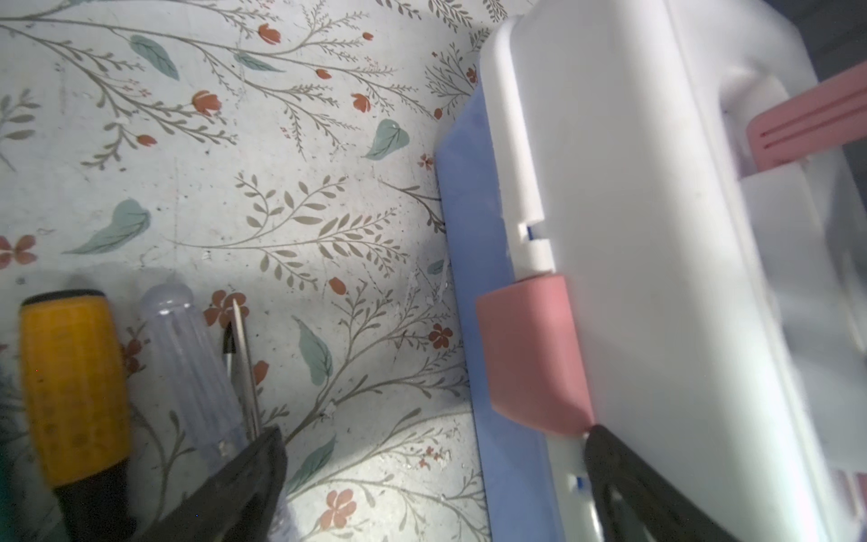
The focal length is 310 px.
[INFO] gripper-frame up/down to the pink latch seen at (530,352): 0.014 metres up.
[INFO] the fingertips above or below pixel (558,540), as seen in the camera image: Above.
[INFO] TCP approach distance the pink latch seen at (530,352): 0.024 metres.
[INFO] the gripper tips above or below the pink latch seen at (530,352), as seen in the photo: Below.
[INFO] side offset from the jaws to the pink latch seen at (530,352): 0.035 metres right.
